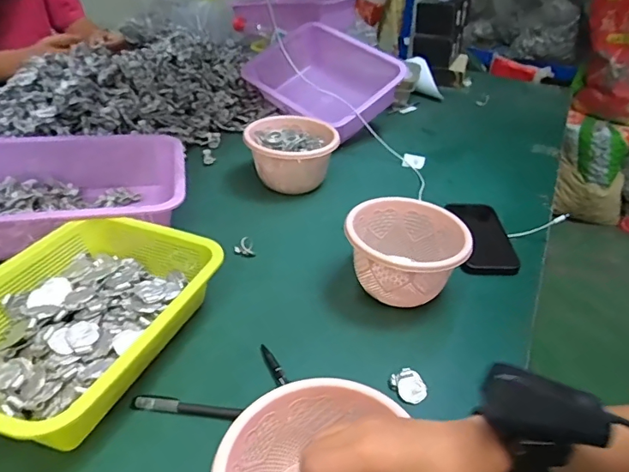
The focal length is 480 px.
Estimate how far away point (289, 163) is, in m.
0.76
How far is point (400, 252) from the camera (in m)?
0.55
